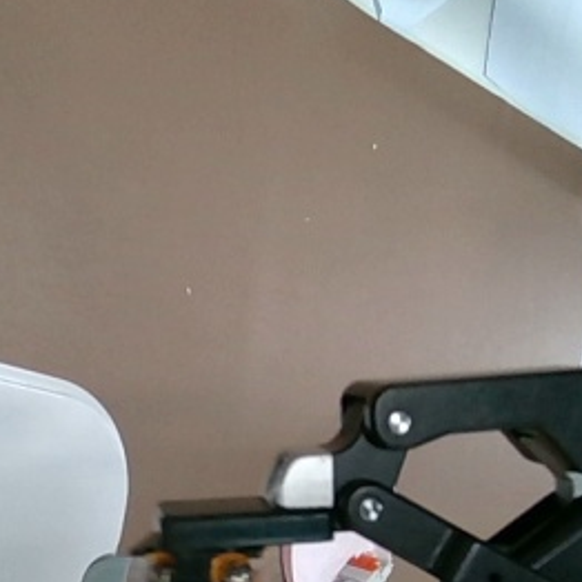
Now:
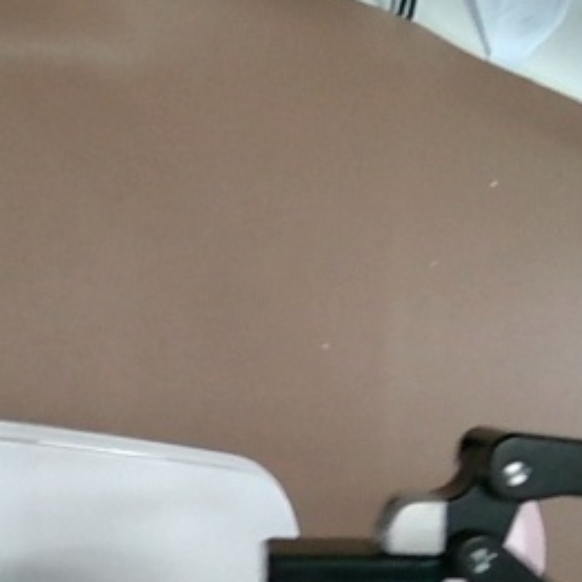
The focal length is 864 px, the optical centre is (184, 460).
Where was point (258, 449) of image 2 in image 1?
[106, 390]
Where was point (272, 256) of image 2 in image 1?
[137, 189]
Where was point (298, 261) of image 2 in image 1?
[165, 198]
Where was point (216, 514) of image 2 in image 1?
[37, 439]
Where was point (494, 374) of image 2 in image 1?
[361, 339]
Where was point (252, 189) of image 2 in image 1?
[119, 116]
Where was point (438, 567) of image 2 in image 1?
moved
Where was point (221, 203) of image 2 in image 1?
[84, 125]
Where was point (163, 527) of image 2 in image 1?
out of view
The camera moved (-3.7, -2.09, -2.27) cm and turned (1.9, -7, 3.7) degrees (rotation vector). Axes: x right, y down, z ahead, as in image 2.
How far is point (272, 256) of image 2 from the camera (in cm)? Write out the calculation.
Match in image 1: (137, 189)
Lens distortion: small
Corrected for the turn = (137, 189) rotated by (-1.9, 7, -3.7) degrees = (226, 220)
Shift in x = 226 - 272 = -46 px
Pixels from centre = 226 - 184 = 42 px
Depth = (focal length · move right - pixels from centre · move ahead) / shift = (864 · (-3.7) - 42 · (-2.27)) / (-46) = (-3196.8 - (-95.34)) / (-46) = -3101.46 / (-46) = 67.4 cm
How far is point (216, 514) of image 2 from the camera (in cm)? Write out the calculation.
Match in image 1: (37, 439)
Lens distortion: small
Corrected for the turn = (37, 439) rotated by (-1.9, 7, -3.7) degrees = (144, 474)
Shift in x = 144 - 216 = -72 px
Pixels from centre = 144 - 184 = -40 px
Depth = (focal length · move right - pixels from centre · move ahead) / shift = (864 · (-3.7) - (-40) · (-2.27)) / (-72) = (-3196.8 - 90.8) / (-72) = -3287.6 / (-72) = 45.7 cm
